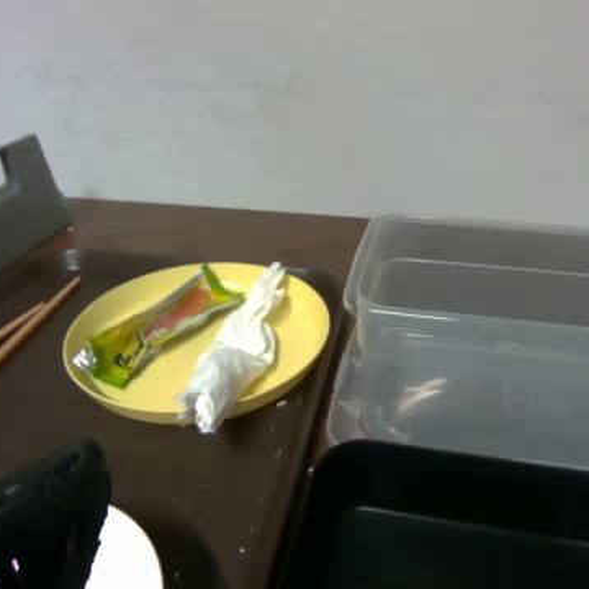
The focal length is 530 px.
### Figure out the distance from the fingertips to the plate at column 144, row 401.
11.2 inches in a straight line.

